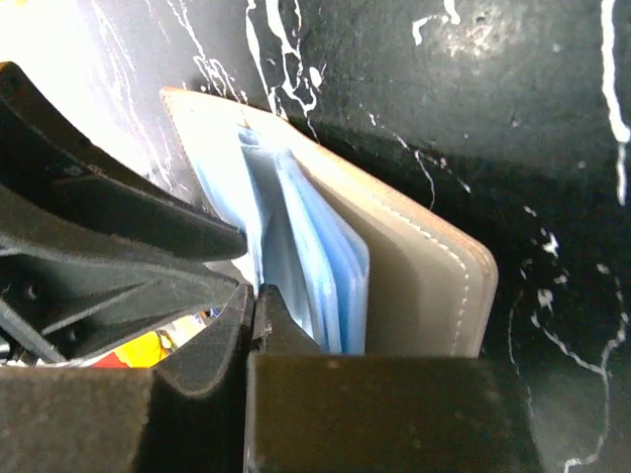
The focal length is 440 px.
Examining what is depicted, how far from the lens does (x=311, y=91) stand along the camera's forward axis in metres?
0.116

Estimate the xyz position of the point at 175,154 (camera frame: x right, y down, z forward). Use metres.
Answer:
(-0.078, -0.045, 0.237)

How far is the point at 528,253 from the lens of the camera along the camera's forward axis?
8.9cm

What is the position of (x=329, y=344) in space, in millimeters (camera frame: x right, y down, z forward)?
(3, 28, 112)

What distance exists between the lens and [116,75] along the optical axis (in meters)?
0.250

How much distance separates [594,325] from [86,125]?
18.26 inches

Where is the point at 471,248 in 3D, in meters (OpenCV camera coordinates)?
(0.032, 0.003, 0.094)

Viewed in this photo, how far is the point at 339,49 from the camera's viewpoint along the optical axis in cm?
10.0

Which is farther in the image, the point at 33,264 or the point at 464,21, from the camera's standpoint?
the point at 33,264

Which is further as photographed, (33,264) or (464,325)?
(33,264)

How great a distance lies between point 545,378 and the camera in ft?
0.337

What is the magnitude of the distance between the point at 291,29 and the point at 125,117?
214 mm

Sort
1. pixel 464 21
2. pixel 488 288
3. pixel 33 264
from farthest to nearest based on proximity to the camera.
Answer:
pixel 33 264 > pixel 488 288 > pixel 464 21

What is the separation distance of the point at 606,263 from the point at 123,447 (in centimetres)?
7.9

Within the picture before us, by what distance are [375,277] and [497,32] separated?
0.067 metres

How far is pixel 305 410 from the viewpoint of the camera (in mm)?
32

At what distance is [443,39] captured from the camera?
3.13 inches

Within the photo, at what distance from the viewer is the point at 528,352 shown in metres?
0.103

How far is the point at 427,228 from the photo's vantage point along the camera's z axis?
9.8 centimetres

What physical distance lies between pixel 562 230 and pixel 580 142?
17 mm

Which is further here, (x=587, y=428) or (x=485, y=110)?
(x=587, y=428)

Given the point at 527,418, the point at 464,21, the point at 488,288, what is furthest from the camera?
the point at 488,288

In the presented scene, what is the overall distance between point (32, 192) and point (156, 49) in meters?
0.079
